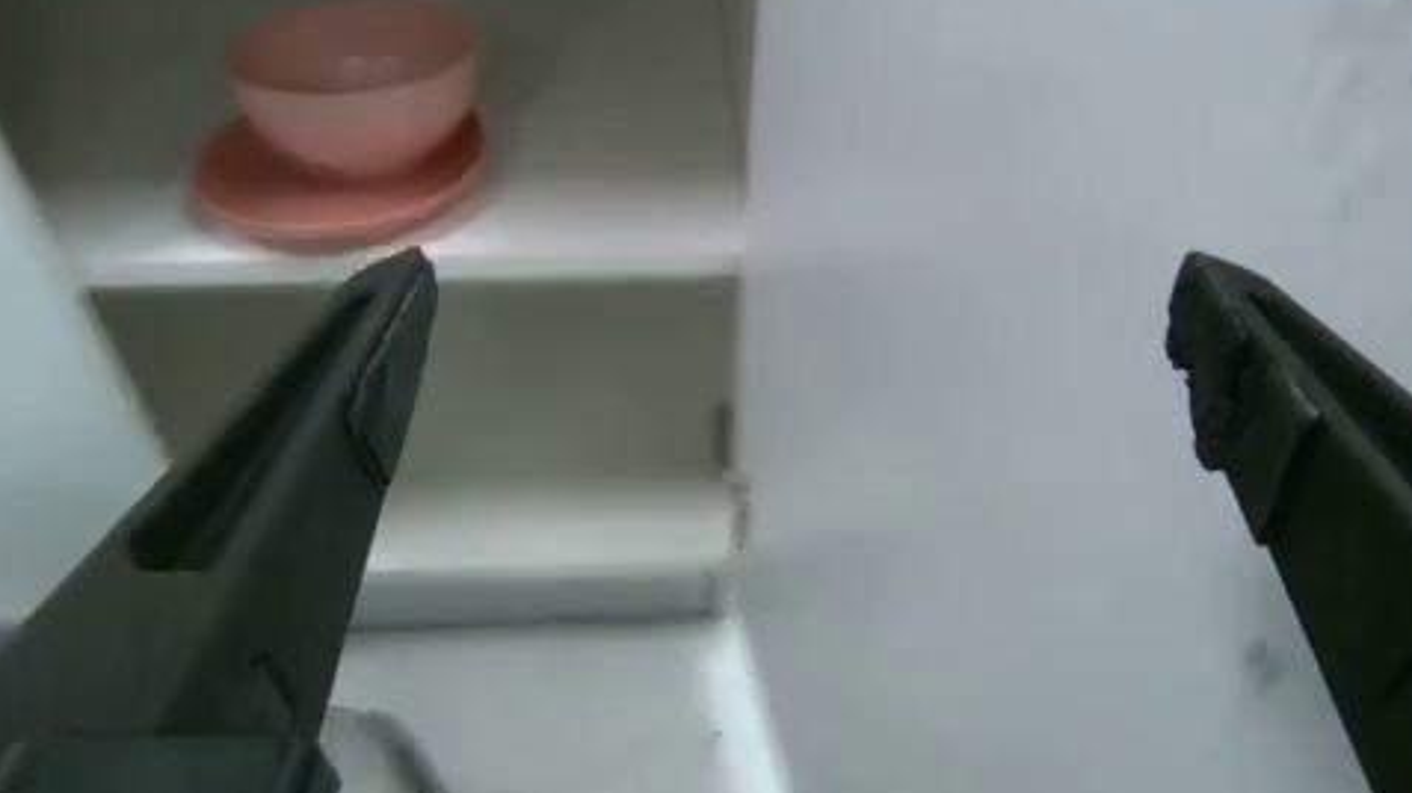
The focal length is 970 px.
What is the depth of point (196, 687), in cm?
6.6
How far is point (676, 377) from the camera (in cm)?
79.8
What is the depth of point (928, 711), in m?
0.368
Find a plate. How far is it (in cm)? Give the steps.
Position in the image: (333, 187)
Opposite edges: (196, 188), (475, 185)
Size in the image = sqrt((475 - 196)^2 + (188 - 185)^2) = 279 px
Real size ≈ 15.6 cm
Depth = focal length * real size / size in the image = 970 * 15.6 / 279 = 54.2 cm
